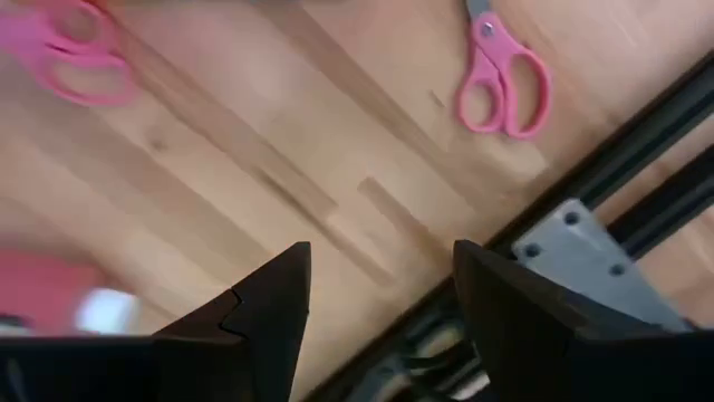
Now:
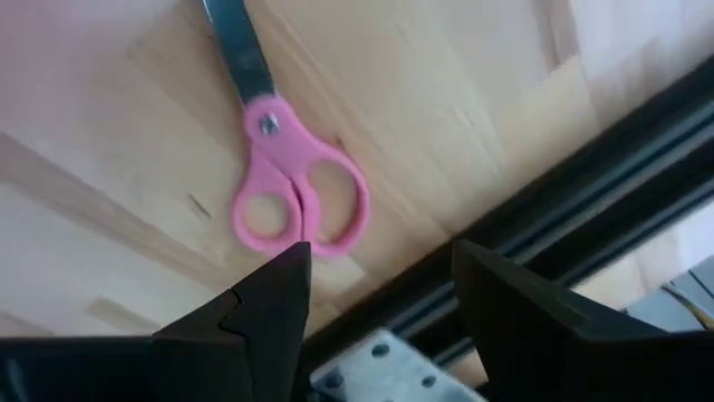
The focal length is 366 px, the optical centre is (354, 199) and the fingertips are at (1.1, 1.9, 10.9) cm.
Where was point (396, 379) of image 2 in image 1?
[588, 255]
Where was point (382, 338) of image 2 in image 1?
[572, 207]
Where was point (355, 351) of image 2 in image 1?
[550, 216]
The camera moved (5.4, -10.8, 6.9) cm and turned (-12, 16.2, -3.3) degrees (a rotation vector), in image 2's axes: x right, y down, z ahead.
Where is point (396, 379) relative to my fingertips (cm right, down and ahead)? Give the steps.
In image 1: (588, 255)
Lens distortion: small
Without the rotation = (588, 255) rotated by (12, -16.2, 3.3) degrees = (459, 184)
Disparity in y = 184 - 379 = -195 px
Pixels from centre = 184 - 199 = -15 px
Depth = (focal length · move down - pixels from centre · move ahead) / disparity = (366 · (-10.8) - (-15) · 6.9) / (-195) = (-3952.8 - (-103.5)) / (-195) = -3849.3 / (-195) = 19.7 cm
Right of the camera = (x - centre x) · depth / focal length = (396 - 354) · 19.7 / 366 = 2.3 cm
Down from the camera = (y - centre y) · depth / focal length = (379 - 199) · 19.7 / 366 = 9.7 cm
From the fingertips = (right, down, depth) - fingertips = (2.3, 9.7, 19.7) - (1.1, 1.9, 10.9) = (1.2, 7.8, 8.8) cm
Between the fingers? no
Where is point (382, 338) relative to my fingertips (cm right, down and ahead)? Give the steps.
In image 1: (572, 207)
Lens distortion: small
Without the rotation = (572, 207) rotated by (12, -16.2, 3.3) degrees = (452, 141)
Disparity in y = 141 - 338 = -197 px
Pixels from centre = 141 - 199 = -58 px
Depth = (focal length · move down - pixels from centre · move ahead) / disparity = (366 · (-10.8) - (-58) · 6.9) / (-197) = (-3952.8 - (-400.2)) / (-197) = -3552.6 / (-197) = 18.0 cm
Right of the camera = (x - centre x) · depth / focal length = (382 - 354) · 18.0 / 366 = 1.4 cm
Down from the camera = (y - centre y) · depth / focal length = (338 - 199) · 18.0 / 366 = 6.8 cm
From the fingertips = (right, down, depth) - fingertips = (1.4, 6.8, 18.0) - (1.1, 1.9, 10.9) = (0.3, 4.9, 7.1) cm
Between the fingers? no
